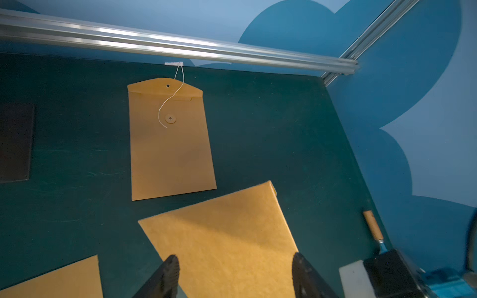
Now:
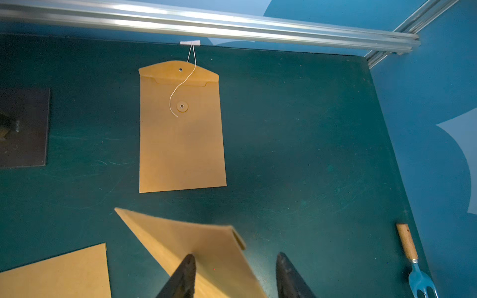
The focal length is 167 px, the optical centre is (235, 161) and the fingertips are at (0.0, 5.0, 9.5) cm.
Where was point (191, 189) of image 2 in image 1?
[183, 193]
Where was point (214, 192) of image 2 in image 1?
[205, 195]
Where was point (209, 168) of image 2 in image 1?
[199, 174]
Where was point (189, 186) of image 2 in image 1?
[182, 191]
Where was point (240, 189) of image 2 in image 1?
[229, 191]
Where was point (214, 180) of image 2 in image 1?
[204, 184]
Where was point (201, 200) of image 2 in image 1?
[193, 203]
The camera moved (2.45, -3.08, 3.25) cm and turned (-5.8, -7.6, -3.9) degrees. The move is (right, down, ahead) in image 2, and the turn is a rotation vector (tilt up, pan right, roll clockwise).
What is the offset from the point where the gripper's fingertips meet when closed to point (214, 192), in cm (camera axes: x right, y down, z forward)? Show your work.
In image 1: (205, 195)
Lens distortion: small
Corrected for the turn = (205, 195) rotated by (5.8, 7.6, 3.9) degrees = (226, 176)
Shift in y = 176 - 192 = -16 px
Pixels from centre = 176 - 161 = 15 px
Depth = (focal length · move down - pixels from centre · move ahead) / shift = (167 · (-3.08) - 15 · 3.25) / (-16) = (-514.36 - 48.75) / (-16) = -563.11 / (-16) = 35.2 cm
Right of the camera ≈ -4.5 cm
Down from the camera ≈ 6.0 cm
Offset = (right, down, depth) - fingertips = (-4.5, 6.0, 35.2) - (0.0, 5.0, 9.5) = (-4.5, 1.0, 25.7) cm
If I closed now, would that point be between the fingertips? no
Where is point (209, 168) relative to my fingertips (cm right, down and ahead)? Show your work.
In image 1: (199, 174)
Lens distortion: small
Corrected for the turn = (199, 174) rotated by (5.8, 7.6, 3.9) degrees = (222, 155)
Shift in x = 222 - 209 = 13 px
Pixels from centre = 222 - 235 = -13 px
Depth = (focal length · move right - pixels from centre · move ahead) / shift = (167 · 2.45 - (-13) · 3.25) / 13 = (409.15 - (-42.25)) / 13 = 451.4 / 13 = 34.7 cm
Right of the camera ≈ -5.5 cm
Down from the camera ≈ 1.3 cm
Offset = (right, down, depth) - fingertips = (-5.5, 1.3, 34.7) - (0.0, 5.0, 9.5) = (-5.5, -3.7, 25.2) cm
If I closed now, would that point be between the fingertips? no
